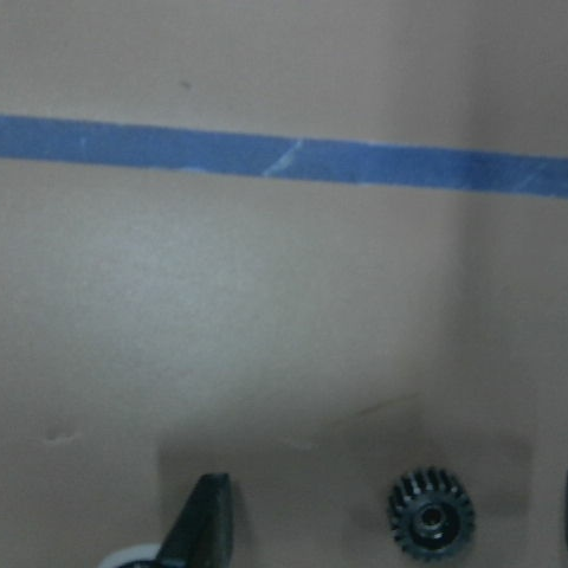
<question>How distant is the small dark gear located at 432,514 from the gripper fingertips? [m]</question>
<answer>Approx. 0.017 m</answer>
